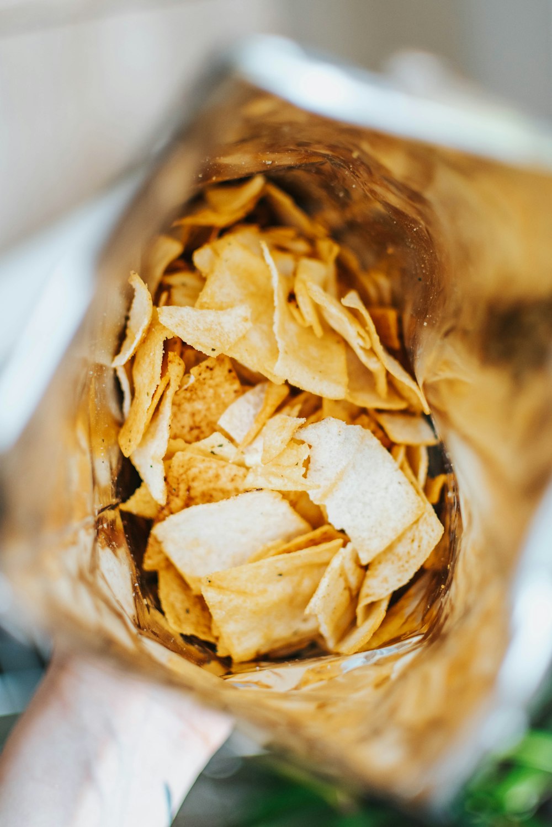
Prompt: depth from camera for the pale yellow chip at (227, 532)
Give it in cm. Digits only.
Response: 23.1

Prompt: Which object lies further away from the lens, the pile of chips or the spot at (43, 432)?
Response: pile of chips

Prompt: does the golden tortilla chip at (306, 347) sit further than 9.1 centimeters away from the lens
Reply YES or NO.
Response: YES

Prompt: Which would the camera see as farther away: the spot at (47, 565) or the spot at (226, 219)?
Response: spot at (226, 219)

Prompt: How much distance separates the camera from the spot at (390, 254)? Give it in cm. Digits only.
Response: 22.8

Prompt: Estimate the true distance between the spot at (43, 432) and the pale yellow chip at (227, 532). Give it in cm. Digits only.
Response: 8.3

